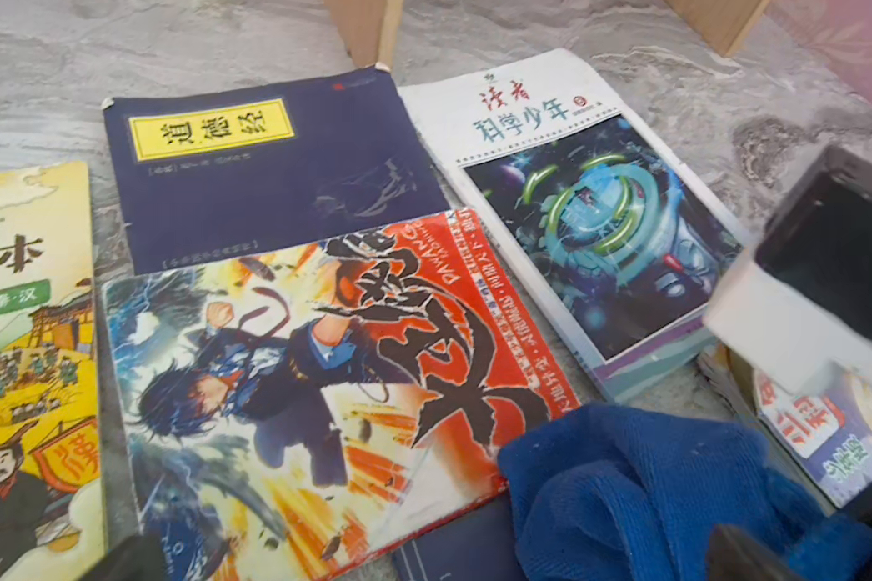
Answer down or up: on screen, which way is the cover @ (333, 376) from the book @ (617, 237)?
=> down
Camera-relative depth: does the cloth @ (628, 483) move closer or farther to get to the book?
=> farther
Should the gripper translate right or left in the image frame to increase separation from the cover @ (333, 376)?
=> right
is the cloth @ (628, 483) on the left or right of the robot's hand in this shot?
=> right
Which way — left or right — should the gripper slide to avoid the book?
=> left
